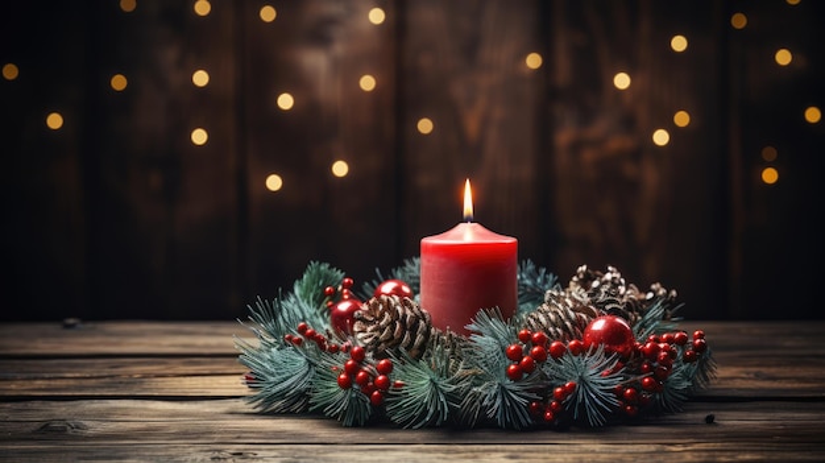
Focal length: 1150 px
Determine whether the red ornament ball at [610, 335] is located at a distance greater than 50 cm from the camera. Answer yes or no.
yes
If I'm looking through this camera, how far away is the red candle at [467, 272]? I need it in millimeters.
approximately 887 mm
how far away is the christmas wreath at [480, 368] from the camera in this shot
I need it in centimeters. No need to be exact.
approximately 82 cm
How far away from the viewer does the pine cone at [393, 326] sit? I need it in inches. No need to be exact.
approximately 33 in
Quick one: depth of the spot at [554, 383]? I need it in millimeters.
approximately 814 mm
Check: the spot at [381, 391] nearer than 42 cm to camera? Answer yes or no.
no
